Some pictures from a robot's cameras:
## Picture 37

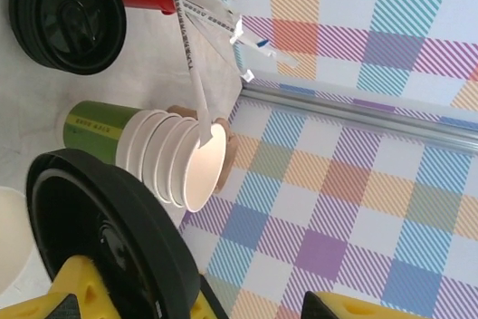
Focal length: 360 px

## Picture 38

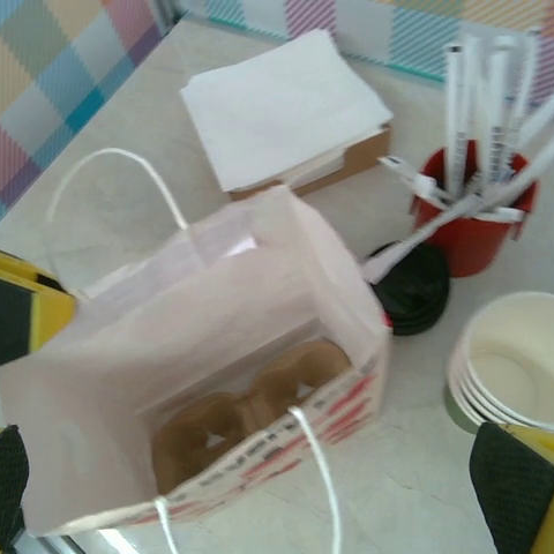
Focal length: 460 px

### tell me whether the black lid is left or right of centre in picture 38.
right

